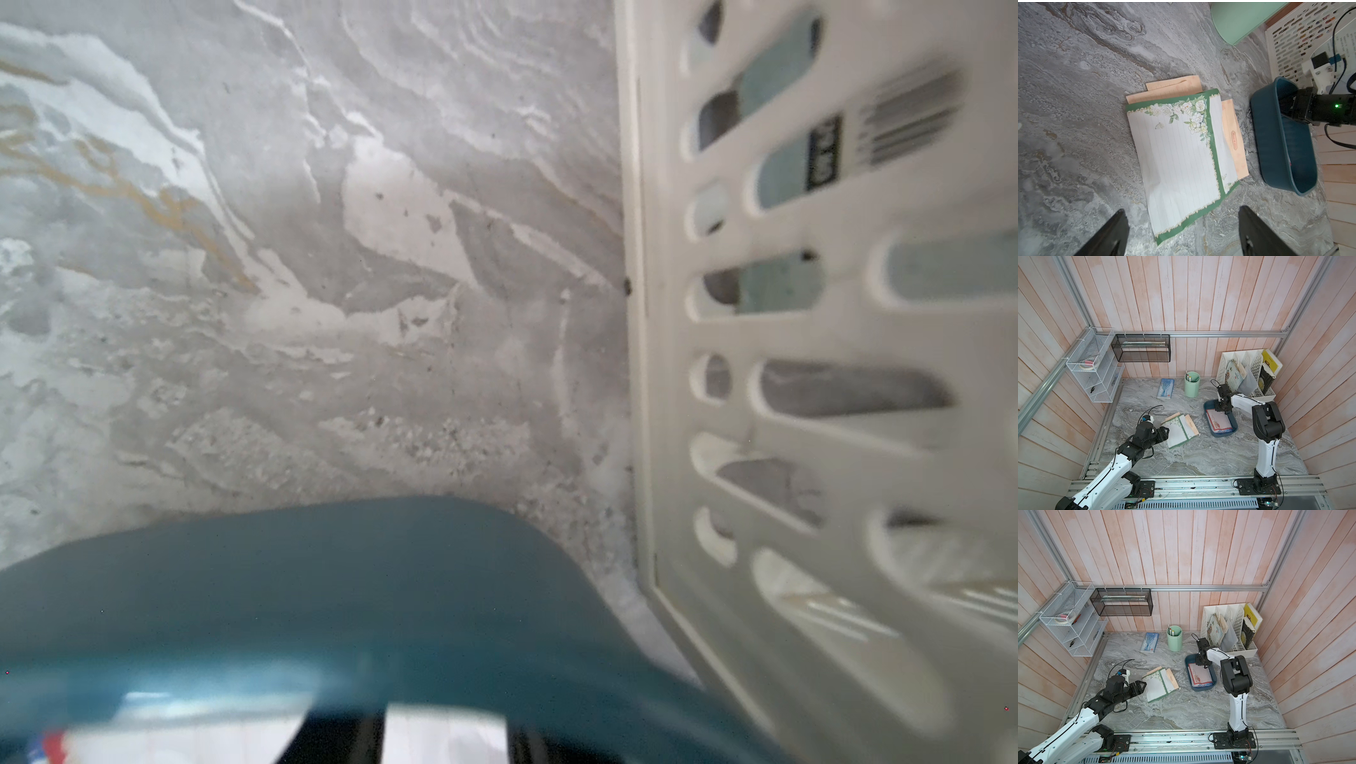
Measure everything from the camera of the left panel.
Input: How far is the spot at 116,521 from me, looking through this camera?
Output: 8.9 centimetres
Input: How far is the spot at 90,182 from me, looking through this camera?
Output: 8.2 centimetres
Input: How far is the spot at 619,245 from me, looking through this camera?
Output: 9.8 centimetres
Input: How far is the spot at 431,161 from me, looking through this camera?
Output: 9.1 centimetres
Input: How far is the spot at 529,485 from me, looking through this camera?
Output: 10.0 centimetres
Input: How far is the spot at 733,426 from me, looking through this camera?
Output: 6.9 centimetres
